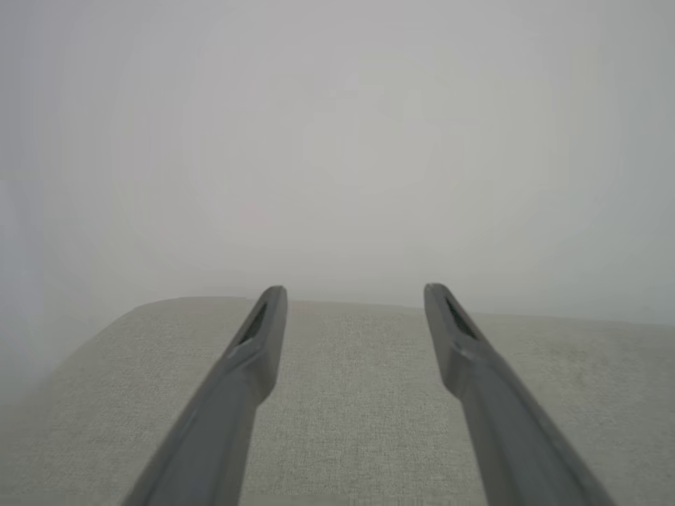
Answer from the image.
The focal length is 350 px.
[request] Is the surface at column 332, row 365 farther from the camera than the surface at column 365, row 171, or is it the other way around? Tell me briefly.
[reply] I'd go with the surface at column 365, row 171.
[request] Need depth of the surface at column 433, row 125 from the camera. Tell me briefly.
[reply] It's 55.1cm away.
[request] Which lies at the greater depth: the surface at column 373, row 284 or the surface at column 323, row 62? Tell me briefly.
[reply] The more distant is the surface at column 373, row 284.
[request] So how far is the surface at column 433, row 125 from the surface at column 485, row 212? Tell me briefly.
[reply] Roughly 18.4cm in a straight line.
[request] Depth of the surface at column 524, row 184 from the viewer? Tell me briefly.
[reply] That's 58.4cm.
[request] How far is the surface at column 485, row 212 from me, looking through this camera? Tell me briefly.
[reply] Estimated at 60.6cm.
